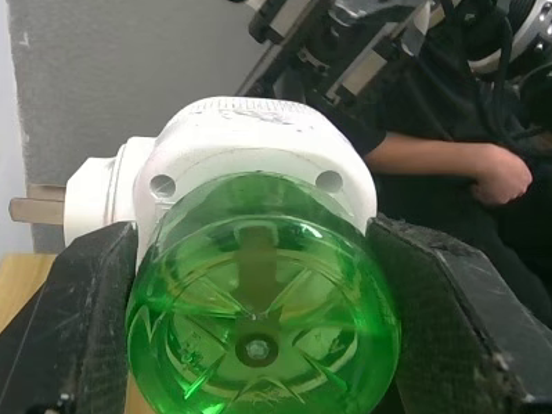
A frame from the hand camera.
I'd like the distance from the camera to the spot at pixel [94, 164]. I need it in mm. About 158 mm
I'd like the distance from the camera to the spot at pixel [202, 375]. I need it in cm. About 8.6 cm
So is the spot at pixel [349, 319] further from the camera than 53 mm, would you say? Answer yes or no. Yes
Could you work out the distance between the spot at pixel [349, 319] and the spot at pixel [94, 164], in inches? About 4.1 in
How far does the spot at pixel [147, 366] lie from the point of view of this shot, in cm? About 8.3 cm
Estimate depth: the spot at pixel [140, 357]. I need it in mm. About 83 mm
